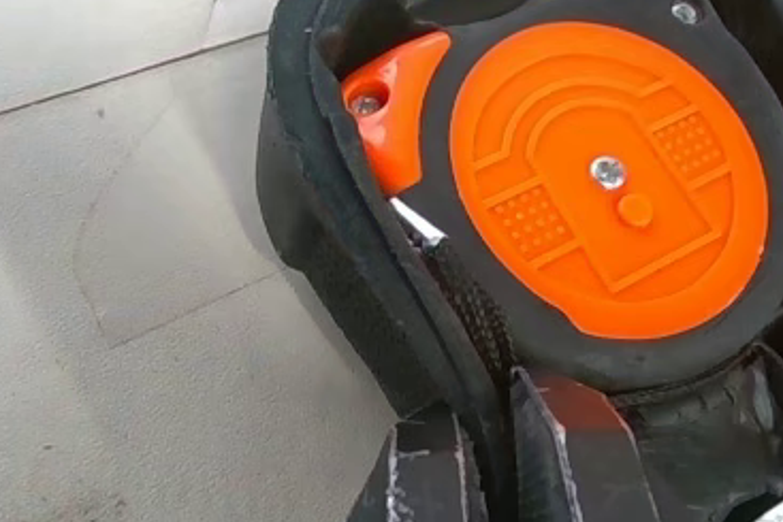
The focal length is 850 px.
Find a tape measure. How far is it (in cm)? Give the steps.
Position in the image: (592, 139)
Edge pixels: (519, 9), (683, 377)
Size in pixels = sqrt((683 - 519)**2 + (377 - 9)**2) = 403 px
True size ~ 5.1 cm
Distance = focal length * true size / size in pixels = 850 * 5.1 / 403 = 10.8 cm
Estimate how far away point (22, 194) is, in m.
0.12
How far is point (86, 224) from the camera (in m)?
0.12
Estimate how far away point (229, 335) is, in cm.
11.9
